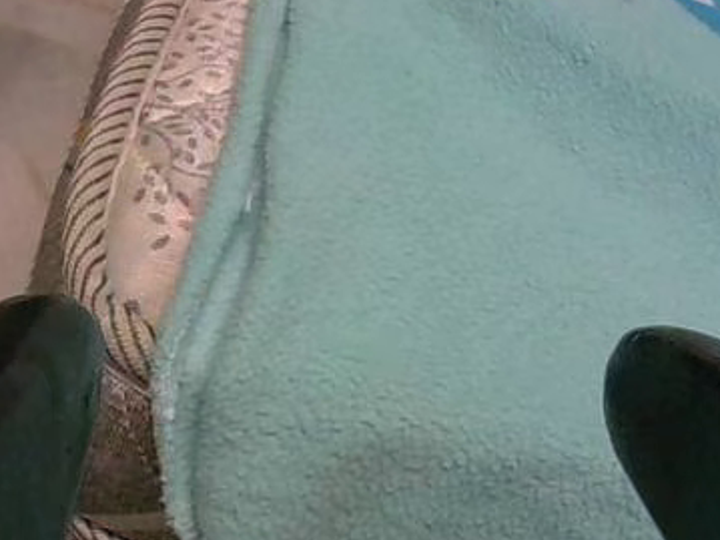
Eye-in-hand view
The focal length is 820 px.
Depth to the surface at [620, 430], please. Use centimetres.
10.5 centimetres.
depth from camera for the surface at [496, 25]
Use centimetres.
25.0 centimetres.
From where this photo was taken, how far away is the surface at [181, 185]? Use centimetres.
19.5 centimetres.
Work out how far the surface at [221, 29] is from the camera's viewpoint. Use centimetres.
22.5 centimetres.
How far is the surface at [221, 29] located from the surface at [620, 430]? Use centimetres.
16.4 centimetres.
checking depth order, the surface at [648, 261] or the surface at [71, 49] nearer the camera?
The surface at [648, 261].
